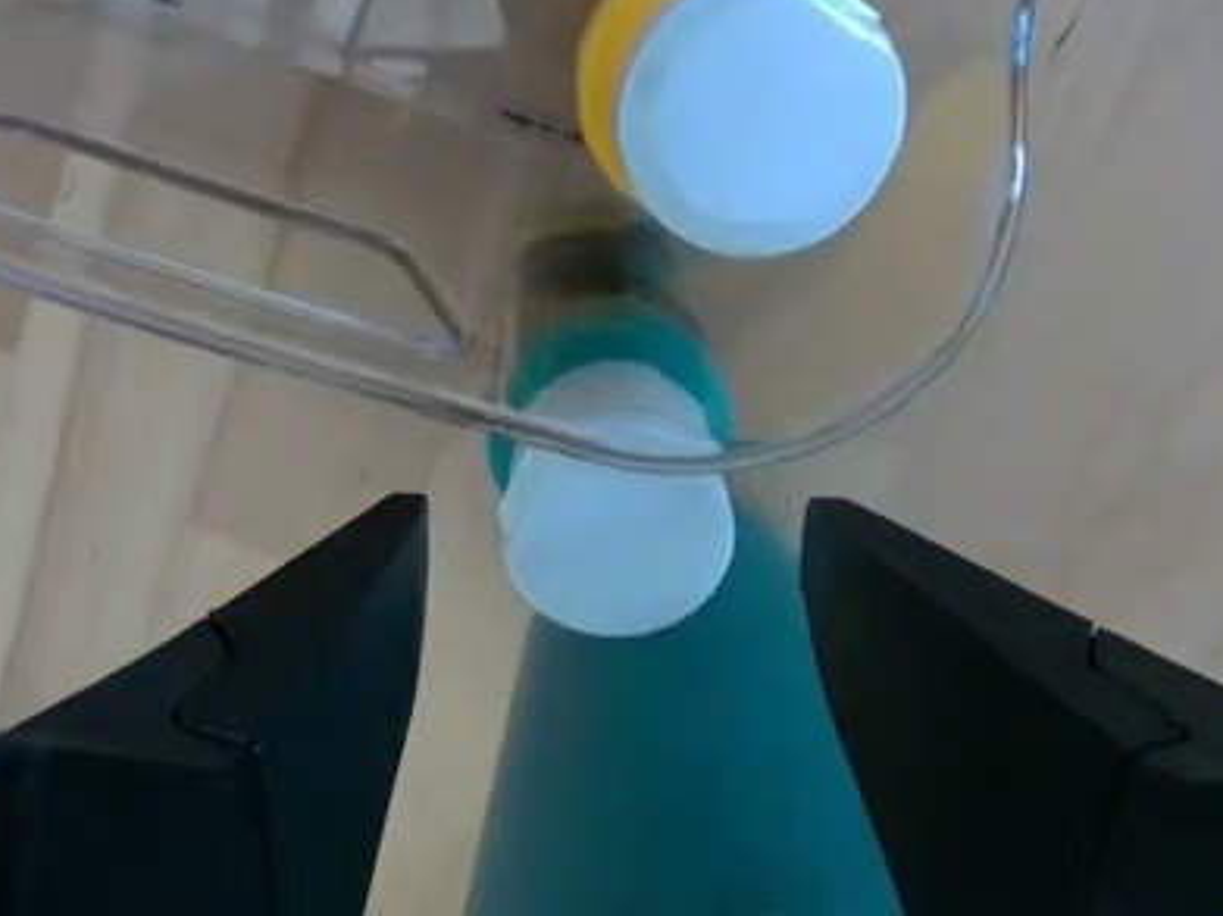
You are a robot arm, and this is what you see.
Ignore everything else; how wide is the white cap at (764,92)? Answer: The estimated width of the white cap at (764,92) is 0.027m.
